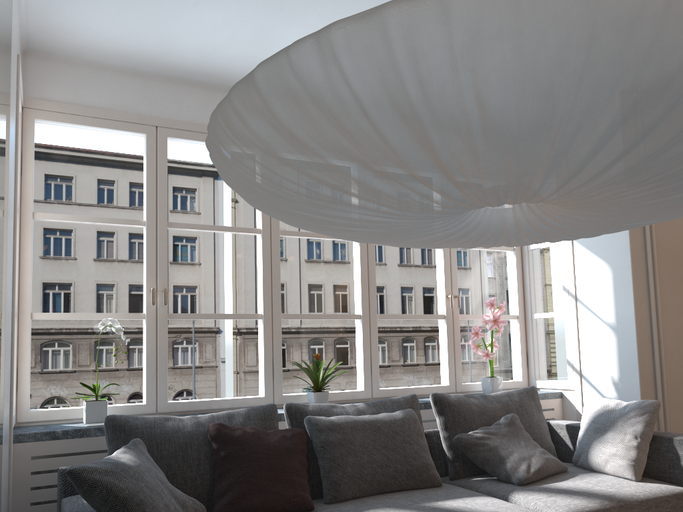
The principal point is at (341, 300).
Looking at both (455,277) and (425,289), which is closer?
(455,277)

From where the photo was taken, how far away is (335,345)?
5334 centimetres

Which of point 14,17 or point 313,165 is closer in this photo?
point 313,165

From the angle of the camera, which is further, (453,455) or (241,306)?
(241,306)

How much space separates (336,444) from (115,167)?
59128 millimetres

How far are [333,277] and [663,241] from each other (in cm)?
5031

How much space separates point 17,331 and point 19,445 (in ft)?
1.95

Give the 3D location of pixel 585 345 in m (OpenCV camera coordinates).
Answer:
(1.68, 0.31, 4.06)

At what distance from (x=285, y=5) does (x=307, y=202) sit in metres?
1.90

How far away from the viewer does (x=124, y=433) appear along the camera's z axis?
263 centimetres

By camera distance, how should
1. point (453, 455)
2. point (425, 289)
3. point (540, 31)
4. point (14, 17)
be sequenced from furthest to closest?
point (425, 289)
point (453, 455)
point (14, 17)
point (540, 31)

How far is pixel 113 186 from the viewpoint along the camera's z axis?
185 feet

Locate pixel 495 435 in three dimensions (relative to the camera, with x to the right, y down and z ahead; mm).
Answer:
(863, 753, 3295)

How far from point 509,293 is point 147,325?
3019 centimetres

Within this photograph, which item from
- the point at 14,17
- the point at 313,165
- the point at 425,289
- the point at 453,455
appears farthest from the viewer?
the point at 425,289

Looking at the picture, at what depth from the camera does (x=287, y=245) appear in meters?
54.7

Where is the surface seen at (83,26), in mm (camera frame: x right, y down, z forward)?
(-1286, -1364, 2934)

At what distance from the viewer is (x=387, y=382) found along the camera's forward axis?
52.2 metres

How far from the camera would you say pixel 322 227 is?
1550 mm

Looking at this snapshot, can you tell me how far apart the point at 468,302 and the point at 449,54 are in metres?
52.7

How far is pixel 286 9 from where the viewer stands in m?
2.84

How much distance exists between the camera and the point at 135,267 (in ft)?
185

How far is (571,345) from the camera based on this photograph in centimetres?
417
